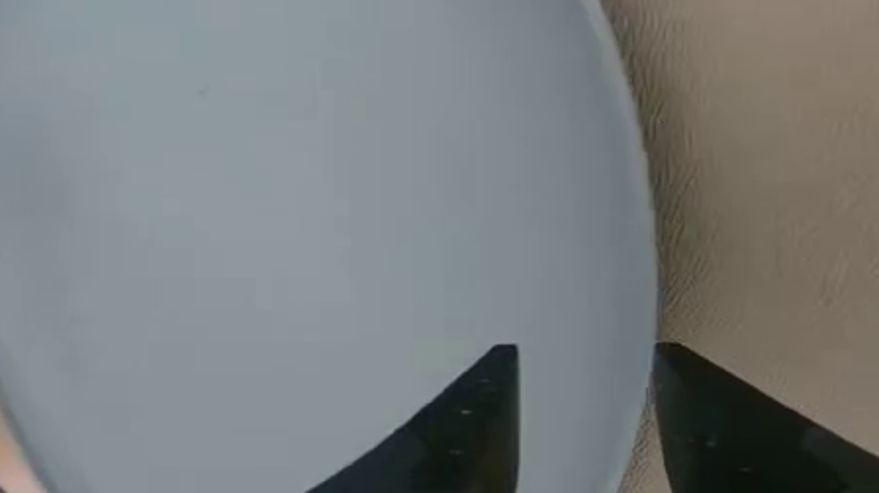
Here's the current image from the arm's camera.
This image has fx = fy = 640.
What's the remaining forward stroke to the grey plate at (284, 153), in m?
0.07 metres
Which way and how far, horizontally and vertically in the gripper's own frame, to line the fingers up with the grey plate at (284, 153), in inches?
left: 3 inches; up: 1 inch
